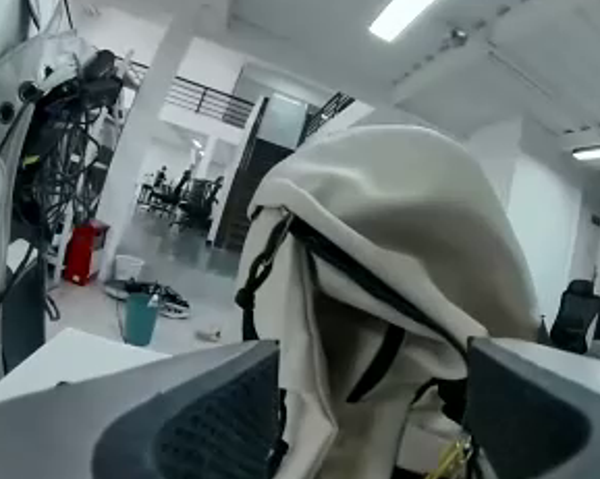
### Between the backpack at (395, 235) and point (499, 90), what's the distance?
3324 mm

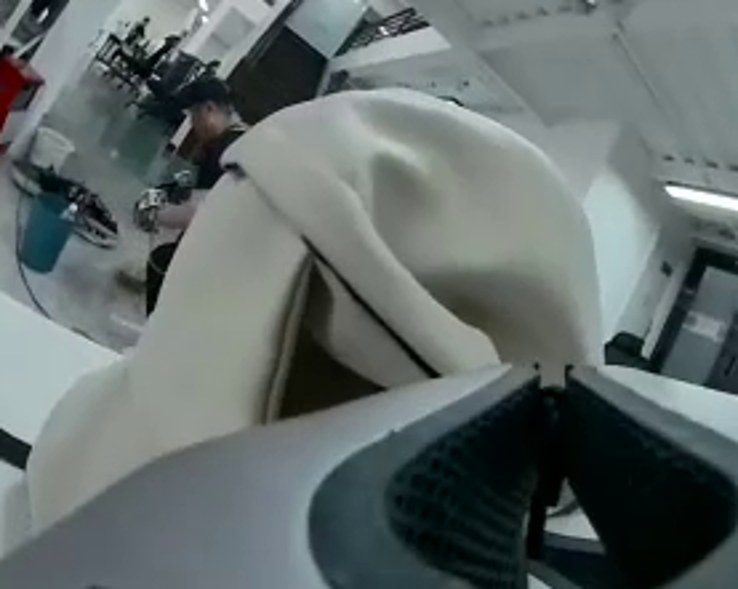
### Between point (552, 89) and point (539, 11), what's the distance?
1019 mm

